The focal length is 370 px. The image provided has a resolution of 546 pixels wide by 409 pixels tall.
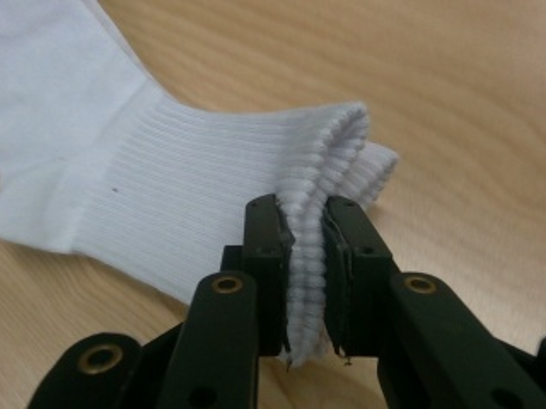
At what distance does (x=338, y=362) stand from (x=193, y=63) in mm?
149

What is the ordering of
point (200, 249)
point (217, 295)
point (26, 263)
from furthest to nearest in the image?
point (26, 263), point (200, 249), point (217, 295)

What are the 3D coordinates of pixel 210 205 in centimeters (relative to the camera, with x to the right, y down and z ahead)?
(-2.0, 0.0, 11.7)

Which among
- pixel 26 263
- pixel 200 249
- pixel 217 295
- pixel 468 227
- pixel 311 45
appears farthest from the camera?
pixel 311 45

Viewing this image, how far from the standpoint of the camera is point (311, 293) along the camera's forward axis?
86mm

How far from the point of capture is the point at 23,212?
14.4 cm

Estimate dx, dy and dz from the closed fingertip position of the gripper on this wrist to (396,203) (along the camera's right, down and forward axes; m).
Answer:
(0.040, -0.007, 0.028)

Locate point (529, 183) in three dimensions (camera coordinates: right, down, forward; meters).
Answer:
(0.094, -0.008, 0.136)

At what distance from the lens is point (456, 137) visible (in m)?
0.147

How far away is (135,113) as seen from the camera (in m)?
0.162

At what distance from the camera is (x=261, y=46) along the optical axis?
18.0 cm

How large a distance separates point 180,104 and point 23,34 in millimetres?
108

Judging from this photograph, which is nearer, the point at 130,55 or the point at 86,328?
the point at 86,328

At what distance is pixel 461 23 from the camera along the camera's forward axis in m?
0.167

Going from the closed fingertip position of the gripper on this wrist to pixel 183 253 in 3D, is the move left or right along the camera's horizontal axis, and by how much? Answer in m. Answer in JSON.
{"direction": "left", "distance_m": 0.034}

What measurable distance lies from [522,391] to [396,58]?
15.0cm

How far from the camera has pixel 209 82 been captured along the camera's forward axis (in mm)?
176

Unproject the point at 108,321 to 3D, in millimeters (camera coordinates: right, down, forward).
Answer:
(-63, 45, 140)

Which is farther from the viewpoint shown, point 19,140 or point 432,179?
point 19,140

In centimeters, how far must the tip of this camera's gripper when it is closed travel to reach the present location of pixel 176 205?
4.1

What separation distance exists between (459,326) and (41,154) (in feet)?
0.581

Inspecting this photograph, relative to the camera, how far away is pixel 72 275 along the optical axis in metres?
0.150

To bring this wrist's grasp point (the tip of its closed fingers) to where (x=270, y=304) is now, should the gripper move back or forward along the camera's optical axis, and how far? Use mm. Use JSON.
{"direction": "back", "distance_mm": 38}

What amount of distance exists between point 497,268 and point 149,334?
0.410 ft

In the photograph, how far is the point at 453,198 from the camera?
13.8 cm

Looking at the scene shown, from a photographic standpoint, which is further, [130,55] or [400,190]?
[130,55]

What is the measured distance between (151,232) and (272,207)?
0.050 m
